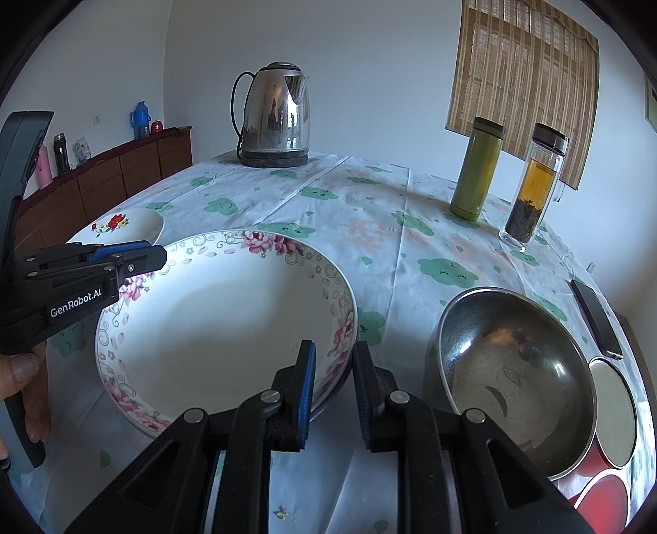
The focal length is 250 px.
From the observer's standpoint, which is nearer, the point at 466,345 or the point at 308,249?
the point at 466,345

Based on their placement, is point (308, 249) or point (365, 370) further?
point (308, 249)

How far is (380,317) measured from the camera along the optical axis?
0.196 meters

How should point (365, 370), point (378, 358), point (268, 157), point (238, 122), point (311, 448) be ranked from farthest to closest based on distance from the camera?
point (238, 122)
point (268, 157)
point (378, 358)
point (311, 448)
point (365, 370)

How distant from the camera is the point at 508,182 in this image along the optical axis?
1.345 m

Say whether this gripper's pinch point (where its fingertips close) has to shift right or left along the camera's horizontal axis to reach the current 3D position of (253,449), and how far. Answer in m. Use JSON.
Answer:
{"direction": "left", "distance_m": 0.021}

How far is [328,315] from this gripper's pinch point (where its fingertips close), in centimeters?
3.6

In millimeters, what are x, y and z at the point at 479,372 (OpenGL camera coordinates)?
(95, -57, -134)

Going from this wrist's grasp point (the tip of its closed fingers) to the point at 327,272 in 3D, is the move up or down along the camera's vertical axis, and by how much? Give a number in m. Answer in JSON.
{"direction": "up", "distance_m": 0.043}

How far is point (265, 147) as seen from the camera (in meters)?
0.471

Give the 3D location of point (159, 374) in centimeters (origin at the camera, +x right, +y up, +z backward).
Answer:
(-10.9, -5.8, -12.6)

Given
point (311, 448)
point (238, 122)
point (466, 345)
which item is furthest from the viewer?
point (238, 122)

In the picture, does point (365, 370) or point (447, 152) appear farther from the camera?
point (447, 152)

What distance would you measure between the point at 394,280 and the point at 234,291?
14.3cm

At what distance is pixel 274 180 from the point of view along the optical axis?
41.8cm

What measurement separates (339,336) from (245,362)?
0.062m

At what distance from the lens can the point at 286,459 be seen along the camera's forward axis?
109 mm

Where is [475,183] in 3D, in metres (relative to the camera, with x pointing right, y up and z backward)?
(0.244, 0.169, -0.353)

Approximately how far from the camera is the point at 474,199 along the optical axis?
1.208 ft

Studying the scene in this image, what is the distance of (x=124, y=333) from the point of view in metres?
0.126

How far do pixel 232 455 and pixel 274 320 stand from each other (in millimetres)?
126

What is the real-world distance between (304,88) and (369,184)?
0.842 ft

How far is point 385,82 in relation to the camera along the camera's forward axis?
1214mm

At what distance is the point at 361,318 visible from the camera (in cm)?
19.3

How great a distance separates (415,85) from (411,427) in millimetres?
1791

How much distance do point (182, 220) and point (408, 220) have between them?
0.312 meters

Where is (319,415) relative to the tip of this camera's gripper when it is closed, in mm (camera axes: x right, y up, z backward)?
(-8, -40, -2)
